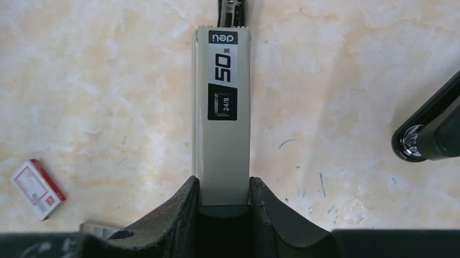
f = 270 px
gripper aperture needed for the small red-and-white box?
[1] 2.5 inches [2] 1.7 inches [3] 3.9 inches [4] 6.0 inches
[2]
Compute the depth of the small red-and-white box in camera coordinates.
[1] 20.4 inches [2] 32.2 inches [3] 13.0 inches [4] 8.2 inches
[3]
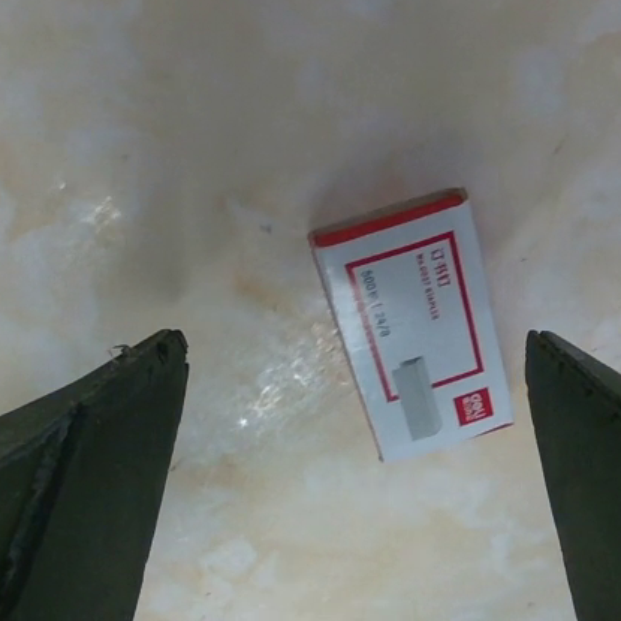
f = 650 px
gripper aperture needed for the red-and-white box?
[1] 1.5 inches [2] 3.0 inches
[1]
Compute the depth of the red-and-white box in camera coordinates.
[1] 12.6 inches [2] 6.0 inches
[2]
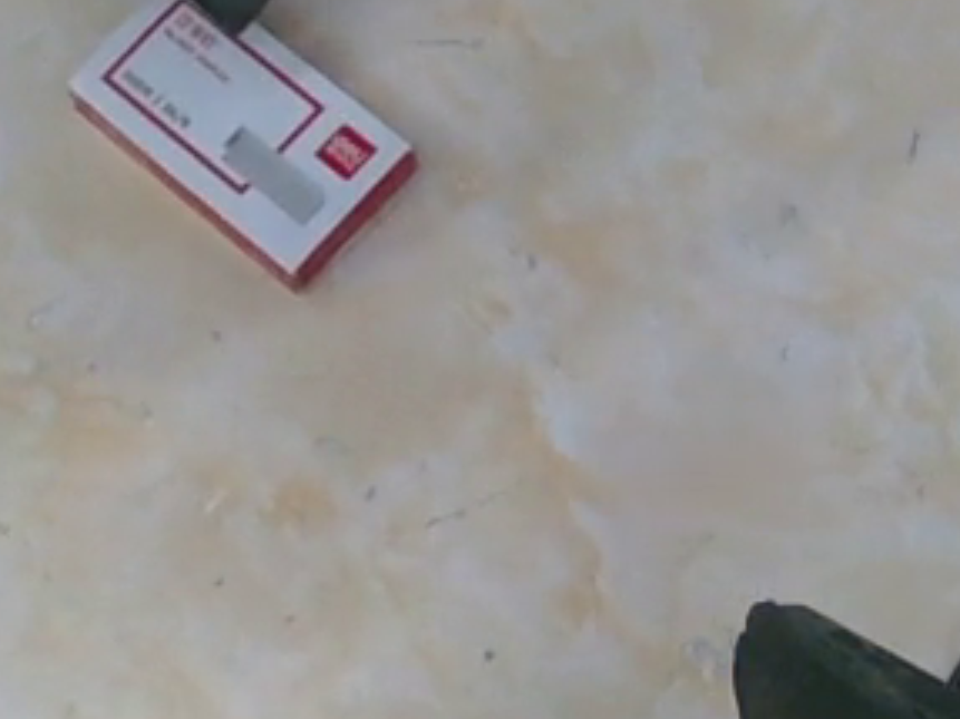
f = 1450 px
Compute the depth of the red-and-white box in camera coordinates.
[1] 7.0 inches [2] 4.0 inches [3] 12.3 inches
[3]
